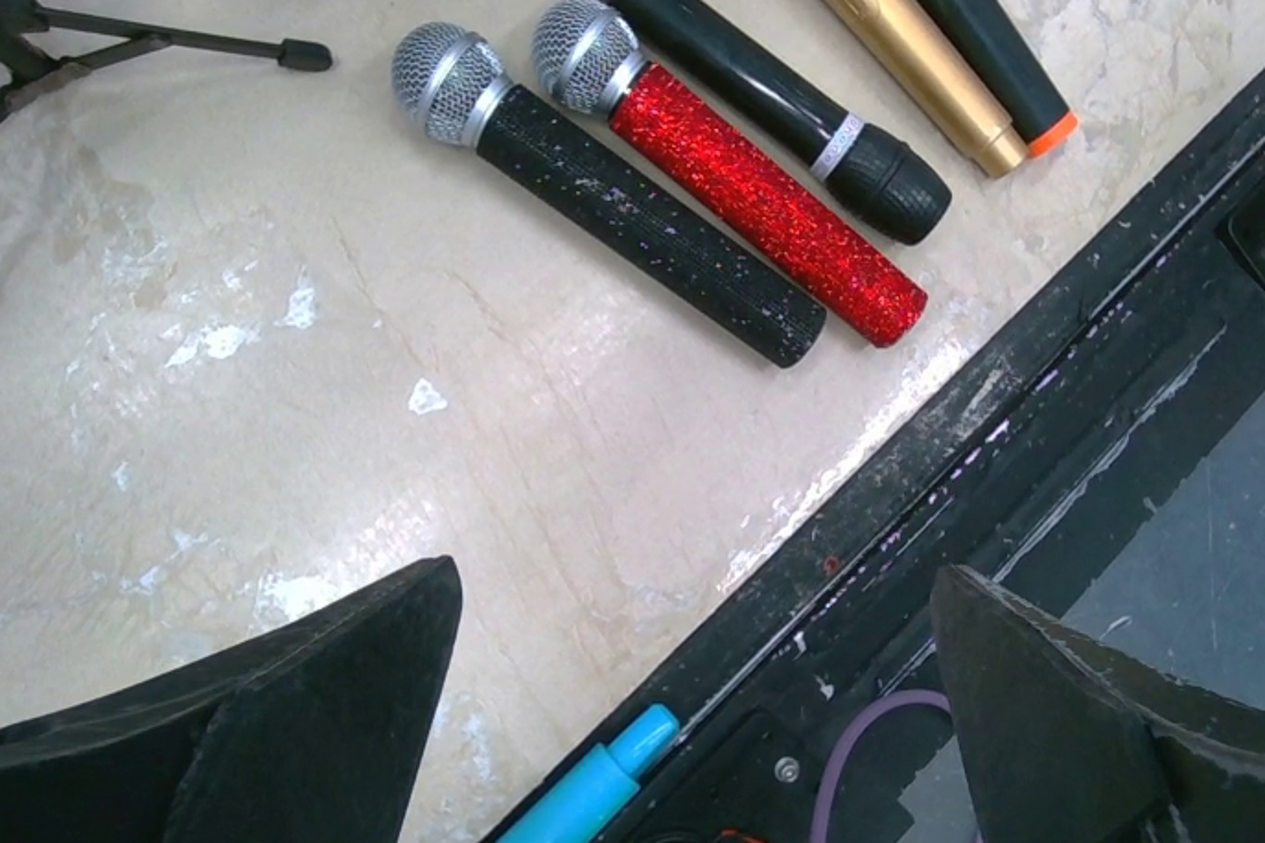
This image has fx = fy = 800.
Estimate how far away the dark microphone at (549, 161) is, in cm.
36.2
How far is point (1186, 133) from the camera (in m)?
0.504
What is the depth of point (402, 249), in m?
0.384
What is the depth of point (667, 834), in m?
0.409
